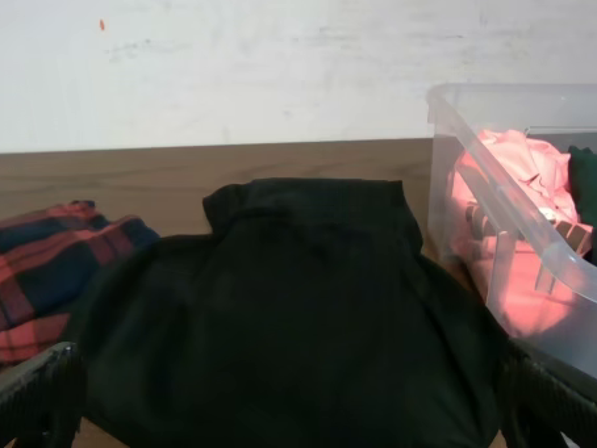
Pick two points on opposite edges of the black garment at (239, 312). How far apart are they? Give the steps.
Actual span ~ 25.5 cm
Endpoints: (75, 312), (487, 312)
Apparent span = 487 - 75 = 412 px
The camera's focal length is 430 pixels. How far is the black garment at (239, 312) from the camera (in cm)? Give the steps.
Distance = focal length * actual span / apparent span = 430 * 25.5 / 412 = 26.6 cm
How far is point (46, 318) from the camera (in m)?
0.282
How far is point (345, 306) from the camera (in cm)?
27.2
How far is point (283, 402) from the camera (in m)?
0.219
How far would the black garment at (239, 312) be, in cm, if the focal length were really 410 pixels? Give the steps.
Distance = focal length * actual span / apparent span = 410 * 25.5 / 412 = 25.4 cm
